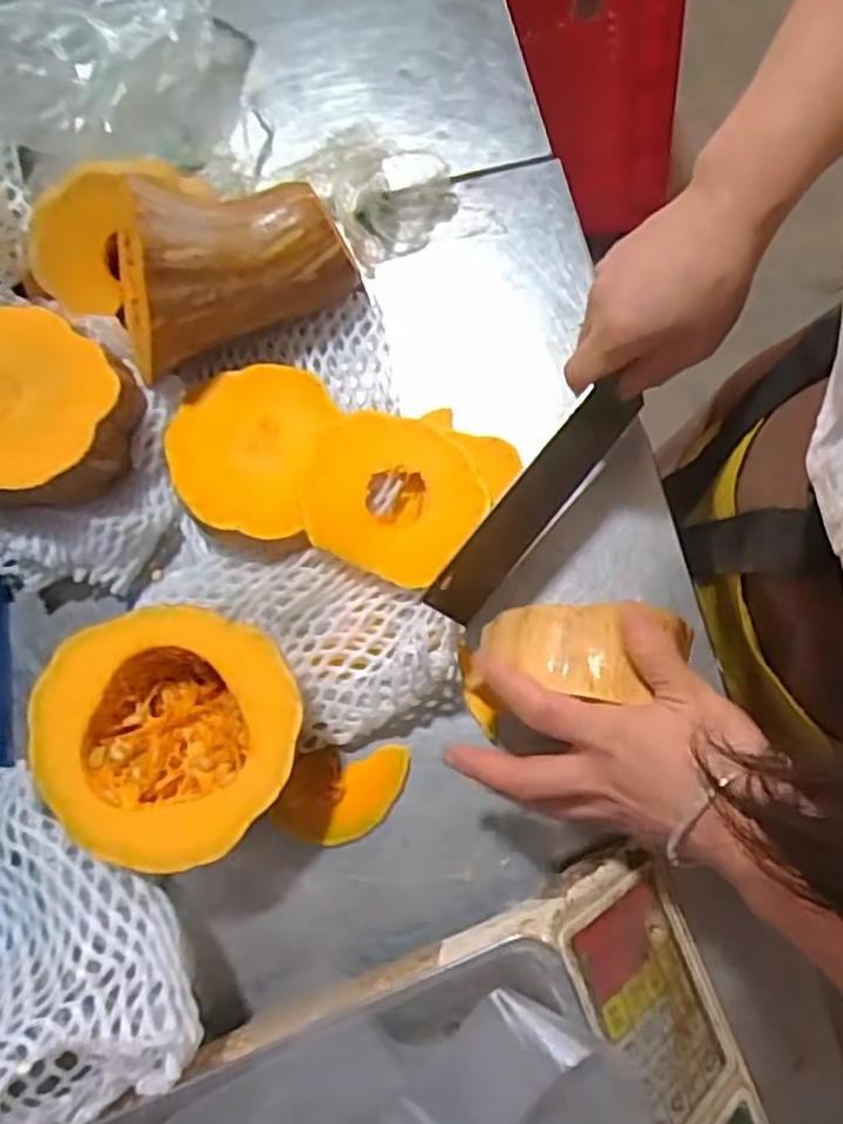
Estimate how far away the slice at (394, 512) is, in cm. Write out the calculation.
Endpoints: (316, 445), (476, 527)
Real size ≈ 11.2 cm
Size in pixels = √((476 - 316)² + (527 - 445)²) = 180 px
Focal length ≈ 750 px
Distance from the camera = focal length · real size / size in pixels = 750 · 11.2 / 180 = 46.7 cm
